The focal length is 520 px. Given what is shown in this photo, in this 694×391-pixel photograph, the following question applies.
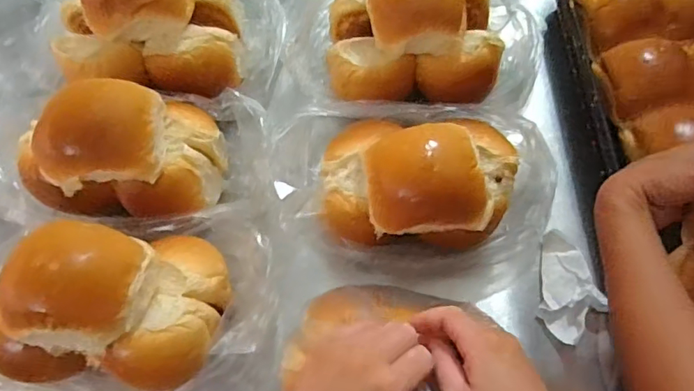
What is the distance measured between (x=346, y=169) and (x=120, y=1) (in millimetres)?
328

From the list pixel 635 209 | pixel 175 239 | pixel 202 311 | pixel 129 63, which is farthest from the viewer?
pixel 129 63

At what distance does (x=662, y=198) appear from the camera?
0.445 m

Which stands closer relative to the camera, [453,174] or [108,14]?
[453,174]

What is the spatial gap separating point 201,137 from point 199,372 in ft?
0.869

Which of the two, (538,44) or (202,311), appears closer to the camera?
(202,311)

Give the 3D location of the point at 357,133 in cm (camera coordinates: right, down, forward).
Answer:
(1.4, -7.4, 61.6)

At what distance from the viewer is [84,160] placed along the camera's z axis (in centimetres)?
56.8

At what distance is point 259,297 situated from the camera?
58.8cm

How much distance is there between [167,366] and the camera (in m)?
0.556

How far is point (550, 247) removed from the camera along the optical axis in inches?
25.81

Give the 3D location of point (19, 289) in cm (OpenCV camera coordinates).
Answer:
(-28.8, 8.2, 48.5)

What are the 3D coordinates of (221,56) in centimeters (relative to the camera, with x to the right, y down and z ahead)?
(-16.4, -18.3, 69.0)

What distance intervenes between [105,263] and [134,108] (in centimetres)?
16.3

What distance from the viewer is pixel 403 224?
0.539 metres

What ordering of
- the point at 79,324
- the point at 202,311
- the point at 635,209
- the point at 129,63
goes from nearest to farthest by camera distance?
the point at 635,209
the point at 79,324
the point at 202,311
the point at 129,63

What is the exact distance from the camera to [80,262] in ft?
1.632

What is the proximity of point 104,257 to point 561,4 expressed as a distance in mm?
650

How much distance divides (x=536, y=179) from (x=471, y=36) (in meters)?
0.199

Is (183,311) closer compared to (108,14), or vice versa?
(183,311)

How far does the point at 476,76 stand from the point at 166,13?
397 mm

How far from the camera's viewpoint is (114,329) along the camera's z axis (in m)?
0.517

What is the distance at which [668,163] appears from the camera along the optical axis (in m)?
0.454
